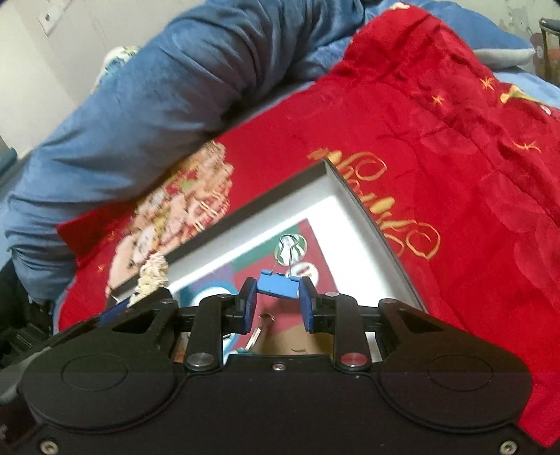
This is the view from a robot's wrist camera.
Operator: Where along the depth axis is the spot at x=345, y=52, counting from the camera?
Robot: 0.415 m
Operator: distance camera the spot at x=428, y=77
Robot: 0.280 m
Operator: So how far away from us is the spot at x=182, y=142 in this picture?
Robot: 0.508 m
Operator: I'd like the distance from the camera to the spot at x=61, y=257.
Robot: 0.514 m
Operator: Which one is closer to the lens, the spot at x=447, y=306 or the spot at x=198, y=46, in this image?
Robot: the spot at x=447, y=306
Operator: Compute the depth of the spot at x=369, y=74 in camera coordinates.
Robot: 0.383 m
